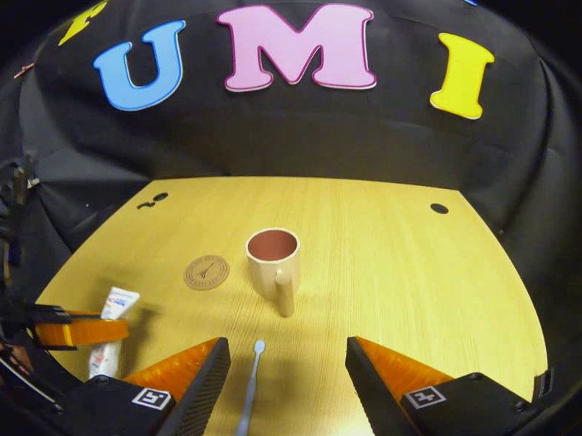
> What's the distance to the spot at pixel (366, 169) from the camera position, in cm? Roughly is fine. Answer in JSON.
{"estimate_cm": 67}
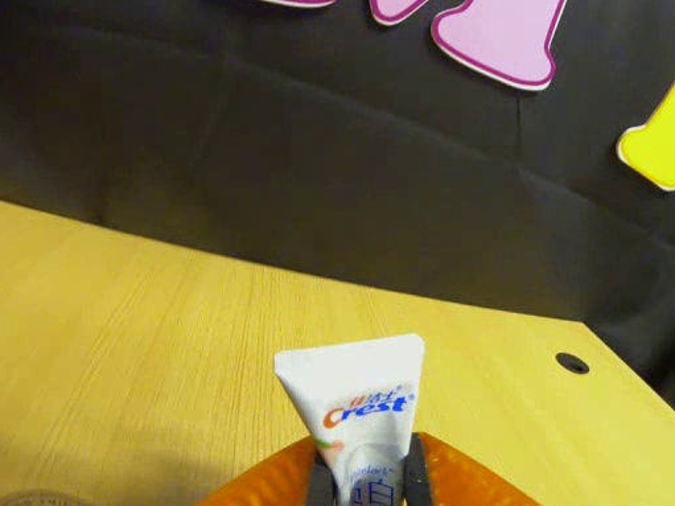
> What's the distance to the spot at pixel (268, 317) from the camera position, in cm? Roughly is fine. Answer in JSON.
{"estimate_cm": 41}
